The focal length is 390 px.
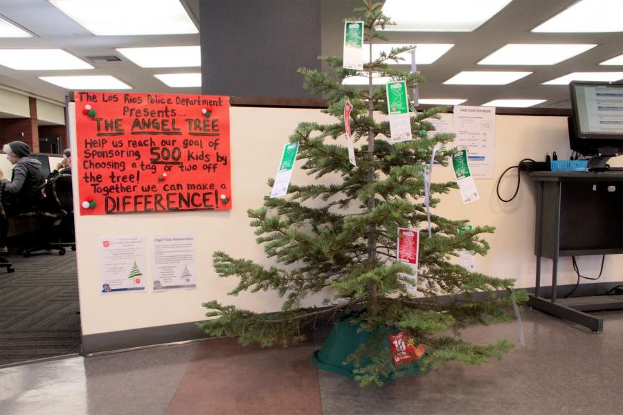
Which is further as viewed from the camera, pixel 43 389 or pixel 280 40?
pixel 280 40

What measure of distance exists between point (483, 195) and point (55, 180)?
4.11 m

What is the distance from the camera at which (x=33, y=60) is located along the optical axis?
18.5 feet

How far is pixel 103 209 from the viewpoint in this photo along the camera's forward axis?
154cm

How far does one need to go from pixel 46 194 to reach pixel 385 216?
4.30m

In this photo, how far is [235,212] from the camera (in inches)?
66.3

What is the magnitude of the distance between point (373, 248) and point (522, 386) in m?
0.67

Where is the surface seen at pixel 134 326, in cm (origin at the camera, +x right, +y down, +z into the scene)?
(-74, 50, 161)

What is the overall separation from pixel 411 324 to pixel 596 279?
1.86 m

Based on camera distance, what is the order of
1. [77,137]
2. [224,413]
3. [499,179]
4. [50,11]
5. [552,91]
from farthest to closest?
[552,91]
[50,11]
[499,179]
[77,137]
[224,413]

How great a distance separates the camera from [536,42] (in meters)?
4.81

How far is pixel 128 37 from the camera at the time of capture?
4488 millimetres

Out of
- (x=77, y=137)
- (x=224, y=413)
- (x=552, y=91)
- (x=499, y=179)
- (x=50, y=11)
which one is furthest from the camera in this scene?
(x=552, y=91)

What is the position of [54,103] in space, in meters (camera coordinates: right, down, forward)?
(-6.33, -2.57, 9.50)

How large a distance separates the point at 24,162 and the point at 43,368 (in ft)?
10.3

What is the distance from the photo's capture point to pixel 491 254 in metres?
2.07

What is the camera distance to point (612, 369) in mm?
1401

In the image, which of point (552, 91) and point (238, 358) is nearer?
point (238, 358)

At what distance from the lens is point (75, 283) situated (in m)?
3.00

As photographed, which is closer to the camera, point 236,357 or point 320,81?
point 320,81

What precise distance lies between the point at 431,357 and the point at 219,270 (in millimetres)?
678

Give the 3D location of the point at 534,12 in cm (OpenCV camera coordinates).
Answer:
(226, -197, 390)

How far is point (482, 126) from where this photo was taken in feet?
6.45
